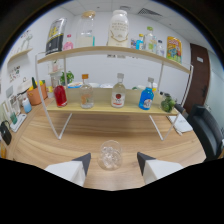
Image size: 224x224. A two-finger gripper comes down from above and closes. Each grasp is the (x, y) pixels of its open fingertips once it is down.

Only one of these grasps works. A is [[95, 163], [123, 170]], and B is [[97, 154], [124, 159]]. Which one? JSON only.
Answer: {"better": "B", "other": "slips"}

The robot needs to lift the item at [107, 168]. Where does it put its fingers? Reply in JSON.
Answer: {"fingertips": [[96, 155], [125, 157]]}

